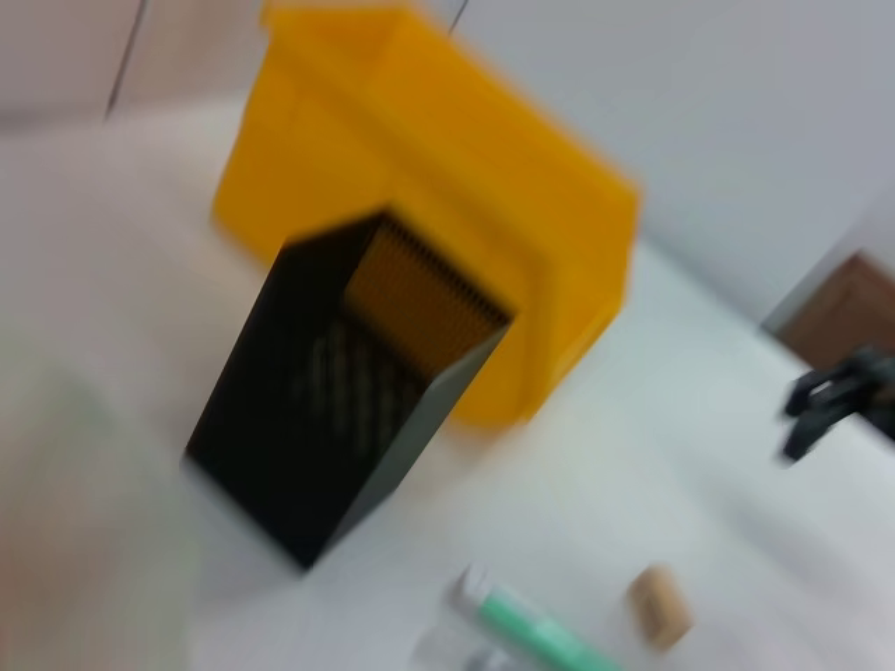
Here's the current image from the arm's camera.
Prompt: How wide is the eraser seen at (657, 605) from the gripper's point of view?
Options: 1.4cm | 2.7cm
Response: 2.7cm

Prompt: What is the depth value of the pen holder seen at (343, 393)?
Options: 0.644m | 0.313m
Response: 0.313m

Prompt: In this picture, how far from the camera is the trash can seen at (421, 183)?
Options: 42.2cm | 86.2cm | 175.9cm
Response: 42.2cm

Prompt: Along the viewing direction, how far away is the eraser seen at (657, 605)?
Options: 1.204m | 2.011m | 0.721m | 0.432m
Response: 0.432m

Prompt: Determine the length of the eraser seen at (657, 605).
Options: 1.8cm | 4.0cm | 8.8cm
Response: 4.0cm

